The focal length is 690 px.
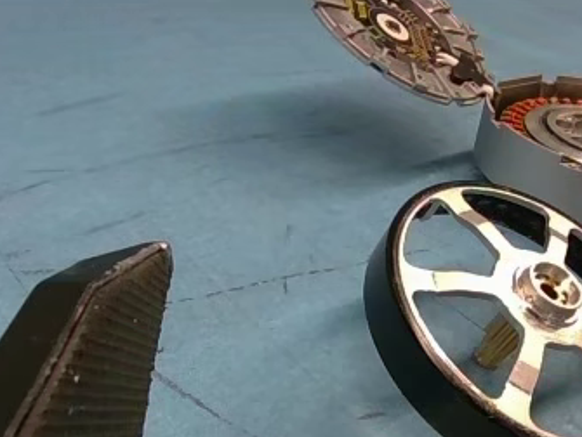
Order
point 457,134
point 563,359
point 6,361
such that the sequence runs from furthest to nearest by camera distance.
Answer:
point 457,134, point 563,359, point 6,361

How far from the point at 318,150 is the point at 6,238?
0.125 metres

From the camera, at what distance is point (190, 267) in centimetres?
20.6

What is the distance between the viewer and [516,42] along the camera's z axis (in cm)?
46.7

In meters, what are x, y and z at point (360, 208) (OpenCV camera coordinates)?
(0.025, -0.003, 0.244)

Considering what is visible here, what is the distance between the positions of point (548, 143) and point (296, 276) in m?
0.111

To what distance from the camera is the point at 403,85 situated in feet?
0.791

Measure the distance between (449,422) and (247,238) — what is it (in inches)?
3.82

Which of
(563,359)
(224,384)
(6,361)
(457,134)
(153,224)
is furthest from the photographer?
(457,134)

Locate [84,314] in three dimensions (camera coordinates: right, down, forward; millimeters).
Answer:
(-23, 11, 78)

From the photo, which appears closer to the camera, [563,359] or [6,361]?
[6,361]

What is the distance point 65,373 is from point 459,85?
0.223 meters

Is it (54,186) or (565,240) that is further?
(54,186)

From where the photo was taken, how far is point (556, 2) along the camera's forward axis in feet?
1.905

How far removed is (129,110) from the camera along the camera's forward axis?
0.294 m

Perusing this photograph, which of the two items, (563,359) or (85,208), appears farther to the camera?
(85,208)

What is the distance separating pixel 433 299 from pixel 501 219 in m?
0.031

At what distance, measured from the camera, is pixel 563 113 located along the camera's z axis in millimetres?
271

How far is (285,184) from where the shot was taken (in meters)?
0.253

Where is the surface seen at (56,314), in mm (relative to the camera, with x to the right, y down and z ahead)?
(-26, 11, 78)

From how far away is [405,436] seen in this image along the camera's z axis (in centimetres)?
16.0

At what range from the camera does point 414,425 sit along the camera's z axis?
6.40 inches

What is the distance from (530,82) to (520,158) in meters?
0.064
